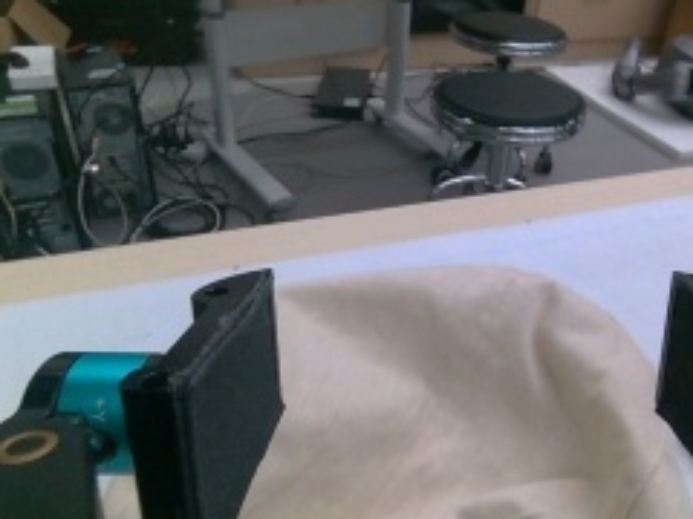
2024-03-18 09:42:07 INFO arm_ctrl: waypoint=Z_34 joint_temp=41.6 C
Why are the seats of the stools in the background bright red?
The stool seats aren't red; they are black with shiny metal rims.
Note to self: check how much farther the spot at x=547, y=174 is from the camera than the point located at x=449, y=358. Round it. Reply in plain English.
Looks like 6 ft.
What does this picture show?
It shows a gripper's view of beige fabric on a table in a cluttered room with computers and stools behind it.
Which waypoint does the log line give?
Waypoint Z_34
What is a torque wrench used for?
It is used to tighten a bolt or nut to a set torque.
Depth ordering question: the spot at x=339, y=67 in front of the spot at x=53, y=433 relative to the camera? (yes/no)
No
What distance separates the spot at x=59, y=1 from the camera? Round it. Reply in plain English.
Roughly 8 ft.
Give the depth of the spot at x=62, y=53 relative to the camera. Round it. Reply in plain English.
Looks like 6 ft.
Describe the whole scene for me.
A beige piece of fabric lies on a white-topped table with a light wood edge, between two black gripper jaws. Beyond the table is a grey floor with stools, desk legs, computer towers and tangled cables.
